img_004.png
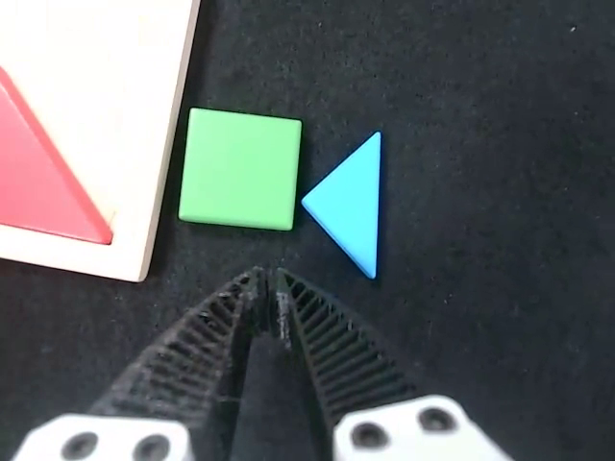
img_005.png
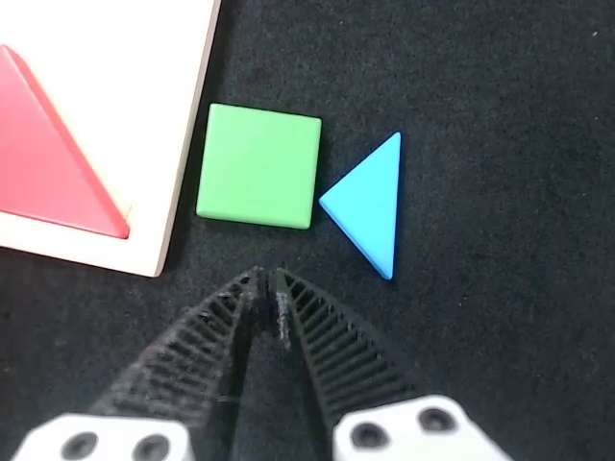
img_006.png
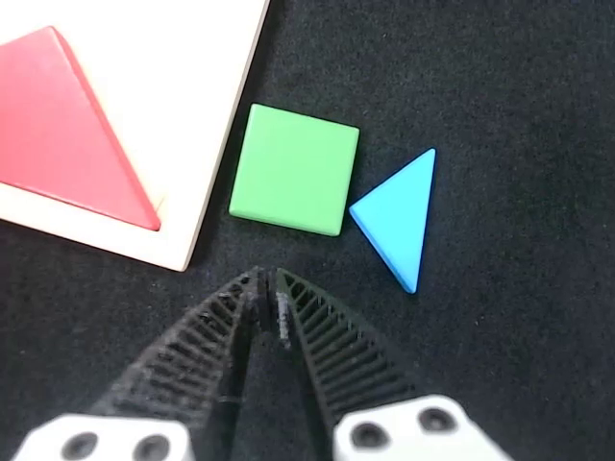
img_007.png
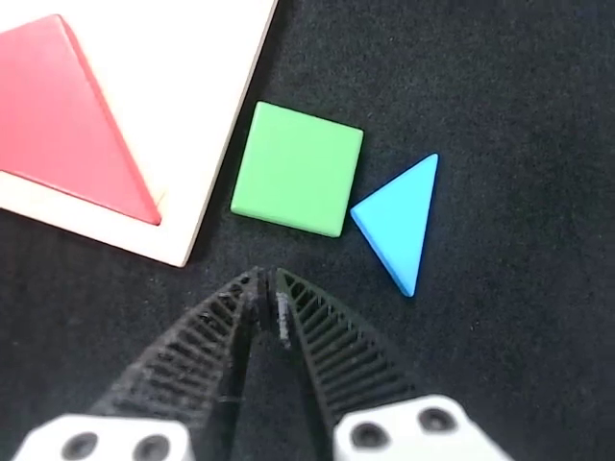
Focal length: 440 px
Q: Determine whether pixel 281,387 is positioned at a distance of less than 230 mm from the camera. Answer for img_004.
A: Yes.
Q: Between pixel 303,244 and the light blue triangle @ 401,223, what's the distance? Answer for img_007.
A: 34 mm.
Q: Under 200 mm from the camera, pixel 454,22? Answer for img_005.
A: Yes.
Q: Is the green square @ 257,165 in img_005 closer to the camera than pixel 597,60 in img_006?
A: Yes.
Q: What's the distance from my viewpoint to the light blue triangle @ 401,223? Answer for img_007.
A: 147 mm.
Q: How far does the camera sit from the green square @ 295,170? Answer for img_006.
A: 142 mm.
